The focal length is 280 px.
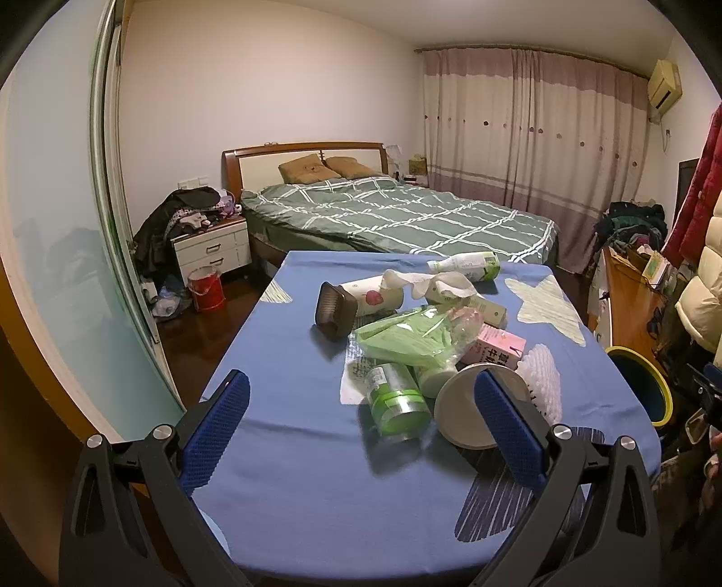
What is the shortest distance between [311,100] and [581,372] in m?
2.928

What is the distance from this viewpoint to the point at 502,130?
2453mm

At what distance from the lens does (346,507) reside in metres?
0.193

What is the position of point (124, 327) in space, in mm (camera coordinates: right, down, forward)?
(-680, 85, 592)

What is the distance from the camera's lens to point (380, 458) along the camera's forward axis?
0.779 feet

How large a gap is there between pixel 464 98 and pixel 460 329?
3.584 m

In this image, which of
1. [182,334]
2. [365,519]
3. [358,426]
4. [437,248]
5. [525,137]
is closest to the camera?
[365,519]

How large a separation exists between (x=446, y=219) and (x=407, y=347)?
1.543 meters

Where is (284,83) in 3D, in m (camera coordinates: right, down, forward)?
(-0.691, -2.007, 1.959)

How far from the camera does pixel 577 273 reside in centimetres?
236.8

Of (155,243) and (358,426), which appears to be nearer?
(358,426)

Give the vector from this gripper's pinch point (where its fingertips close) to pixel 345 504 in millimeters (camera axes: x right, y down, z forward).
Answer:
(-10, 148, 65)

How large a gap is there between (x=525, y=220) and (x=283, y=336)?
210.3 centimetres

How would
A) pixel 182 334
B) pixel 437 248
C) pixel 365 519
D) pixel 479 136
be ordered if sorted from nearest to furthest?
pixel 365 519
pixel 437 248
pixel 182 334
pixel 479 136

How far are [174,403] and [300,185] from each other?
6.130ft

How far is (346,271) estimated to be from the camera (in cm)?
56.7

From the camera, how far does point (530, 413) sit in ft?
0.248

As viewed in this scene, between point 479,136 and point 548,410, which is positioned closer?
point 548,410

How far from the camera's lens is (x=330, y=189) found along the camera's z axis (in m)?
2.187

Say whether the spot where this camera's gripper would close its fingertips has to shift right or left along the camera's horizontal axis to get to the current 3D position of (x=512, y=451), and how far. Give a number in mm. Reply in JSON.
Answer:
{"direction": "right", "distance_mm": 52}

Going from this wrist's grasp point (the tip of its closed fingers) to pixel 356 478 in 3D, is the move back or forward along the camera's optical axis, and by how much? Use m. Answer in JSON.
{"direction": "forward", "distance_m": 0.088}

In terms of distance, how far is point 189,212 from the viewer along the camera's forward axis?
162.1 cm

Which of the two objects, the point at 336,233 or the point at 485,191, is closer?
the point at 336,233

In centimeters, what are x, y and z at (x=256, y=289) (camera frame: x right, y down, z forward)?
(-77.2, -6.2, 201.2)

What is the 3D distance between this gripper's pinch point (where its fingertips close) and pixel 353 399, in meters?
0.192

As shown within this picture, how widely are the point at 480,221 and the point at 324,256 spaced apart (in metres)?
1.453

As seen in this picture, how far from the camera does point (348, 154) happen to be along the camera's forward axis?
8.953ft
